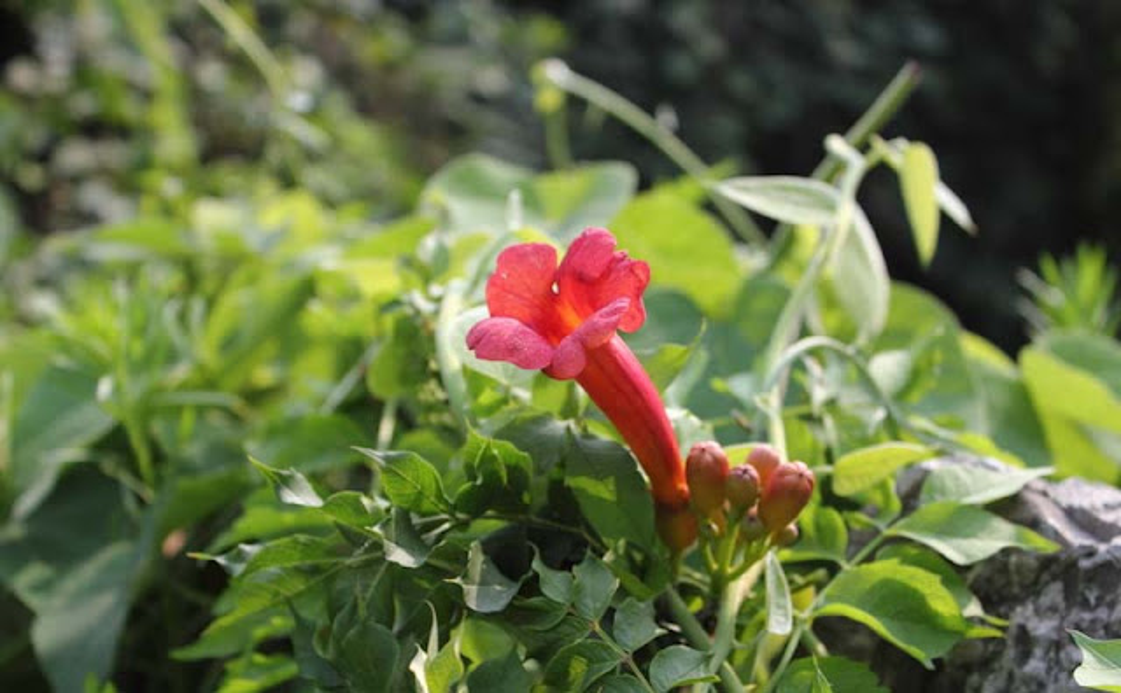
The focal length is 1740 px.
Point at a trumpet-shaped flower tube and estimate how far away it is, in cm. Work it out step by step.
Position in the image: (584, 342)
Opposite edges: (521, 247), (685, 513)
Apparent size = √((685 − 521)² + (513 − 247)²) = 312 px
Actual size ≈ 6.8 cm
Depth = focal length × actual size ÷ apparent size = 1740 × 6.8 ÷ 312 = 37.9 cm
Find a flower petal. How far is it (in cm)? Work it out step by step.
Position in the image: (603, 277)
Opposite edges: (570, 249), (645, 315)
Apparent size = √((645 − 570)² + (315 − 249)²) = 100 px
Actual size ≈ 2.2 cm
Depth = focal length × actual size ÷ apparent size = 1740 × 2.2 ÷ 100 = 38.3 cm
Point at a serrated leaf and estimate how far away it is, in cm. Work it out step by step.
Position in the image: (965, 532)
Opposite edges: (892, 527), (1057, 546)
Apparent size = √((1057 − 892)² + (546 − 527)²) = 166 px
Actual size ≈ 3.9 cm
Depth = focal length × actual size ÷ apparent size = 1740 × 3.9 ÷ 166 = 40.9 cm
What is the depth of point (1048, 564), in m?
0.423
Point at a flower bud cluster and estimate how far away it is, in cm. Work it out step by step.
Position in the image: (748, 492)
Opposite edges: (685, 476), (804, 506)
Apparent size = √((804 − 685)² + (506 − 476)²) = 123 px
Actual size ≈ 2.7 cm
Depth = focal length × actual size ÷ apparent size = 1740 × 2.7 ÷ 123 = 38.2 cm
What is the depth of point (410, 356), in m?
0.460
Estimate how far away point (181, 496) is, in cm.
52.1
